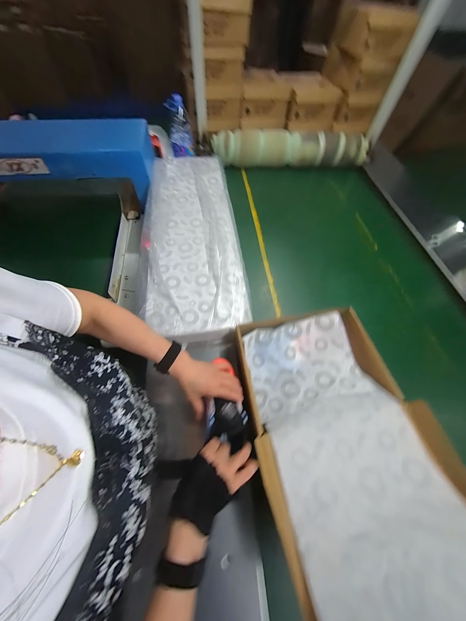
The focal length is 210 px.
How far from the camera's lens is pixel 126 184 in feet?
3.234

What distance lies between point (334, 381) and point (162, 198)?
0.852 meters

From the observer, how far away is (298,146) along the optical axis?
1.107 metres

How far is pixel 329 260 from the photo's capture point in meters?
1.032

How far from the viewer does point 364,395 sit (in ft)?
1.529

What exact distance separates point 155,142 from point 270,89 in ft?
2.044

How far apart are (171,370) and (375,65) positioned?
1.495 metres

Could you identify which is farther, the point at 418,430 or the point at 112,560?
the point at 418,430

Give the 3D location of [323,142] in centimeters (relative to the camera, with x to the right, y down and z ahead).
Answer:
(45.8, -85.4, 108.6)

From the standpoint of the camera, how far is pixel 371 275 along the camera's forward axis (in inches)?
36.04

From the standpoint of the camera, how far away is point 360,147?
1082 mm

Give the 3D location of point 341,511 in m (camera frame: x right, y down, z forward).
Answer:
(0.179, 0.332, 0.354)

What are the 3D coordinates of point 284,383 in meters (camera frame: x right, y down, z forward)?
(0.128, 0.180, 0.531)

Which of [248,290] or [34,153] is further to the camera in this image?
[34,153]

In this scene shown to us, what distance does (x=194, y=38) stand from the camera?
0.785 m

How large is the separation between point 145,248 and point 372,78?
130.2 centimetres

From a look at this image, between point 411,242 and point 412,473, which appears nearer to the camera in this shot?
point 412,473

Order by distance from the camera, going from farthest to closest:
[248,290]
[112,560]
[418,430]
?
[248,290]
[418,430]
[112,560]

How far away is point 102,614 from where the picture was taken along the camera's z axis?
16.6cm

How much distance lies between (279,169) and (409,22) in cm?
67.7

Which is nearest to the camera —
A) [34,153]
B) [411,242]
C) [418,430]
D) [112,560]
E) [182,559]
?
[112,560]

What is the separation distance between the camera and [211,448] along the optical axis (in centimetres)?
35.0

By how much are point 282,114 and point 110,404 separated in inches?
56.05
